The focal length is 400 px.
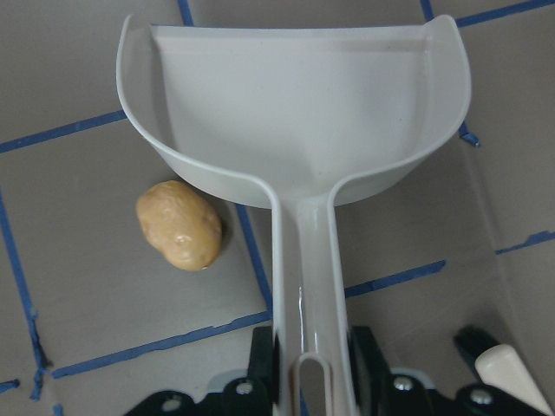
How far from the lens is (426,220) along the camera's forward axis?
0.415m

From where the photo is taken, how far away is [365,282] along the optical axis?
41.2cm

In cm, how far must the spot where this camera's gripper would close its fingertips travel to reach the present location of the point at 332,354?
0.9

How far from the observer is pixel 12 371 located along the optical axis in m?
0.407

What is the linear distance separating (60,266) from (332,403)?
1.165 feet

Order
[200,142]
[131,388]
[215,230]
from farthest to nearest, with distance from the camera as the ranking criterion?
[131,388], [215,230], [200,142]

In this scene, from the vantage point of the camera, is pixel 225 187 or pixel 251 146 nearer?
pixel 225 187

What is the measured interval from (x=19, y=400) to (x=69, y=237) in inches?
6.83

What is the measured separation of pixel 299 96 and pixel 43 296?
0.339 meters

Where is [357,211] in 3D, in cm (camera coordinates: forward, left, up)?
(41.5, -8.0, -0.2)

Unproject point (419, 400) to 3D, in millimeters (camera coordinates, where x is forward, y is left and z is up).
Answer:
(106, -37, -51)

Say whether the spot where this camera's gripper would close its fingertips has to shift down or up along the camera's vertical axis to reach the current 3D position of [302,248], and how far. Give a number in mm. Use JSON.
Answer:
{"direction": "up", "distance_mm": 40}

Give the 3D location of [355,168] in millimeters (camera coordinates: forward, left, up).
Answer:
(249, -47, 25)

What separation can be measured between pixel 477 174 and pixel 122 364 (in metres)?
0.413

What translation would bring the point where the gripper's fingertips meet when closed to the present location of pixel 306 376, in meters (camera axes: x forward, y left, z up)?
(0.021, 0.000, -0.018)

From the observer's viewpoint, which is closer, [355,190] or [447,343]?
[355,190]

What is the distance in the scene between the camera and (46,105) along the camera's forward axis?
1.373 feet

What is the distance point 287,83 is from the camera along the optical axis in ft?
0.829

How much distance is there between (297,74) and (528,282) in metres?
0.333

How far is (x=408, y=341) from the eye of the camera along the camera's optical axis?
409 mm

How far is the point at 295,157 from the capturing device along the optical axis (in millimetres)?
248

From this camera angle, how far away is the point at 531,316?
411 millimetres

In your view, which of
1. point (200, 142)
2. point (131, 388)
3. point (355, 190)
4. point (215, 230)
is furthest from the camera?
point (131, 388)

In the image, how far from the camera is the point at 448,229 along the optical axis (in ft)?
1.359

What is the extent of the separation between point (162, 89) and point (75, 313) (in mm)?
280

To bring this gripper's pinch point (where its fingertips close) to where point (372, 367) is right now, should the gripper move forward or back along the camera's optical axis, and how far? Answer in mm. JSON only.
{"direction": "back", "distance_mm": 34}
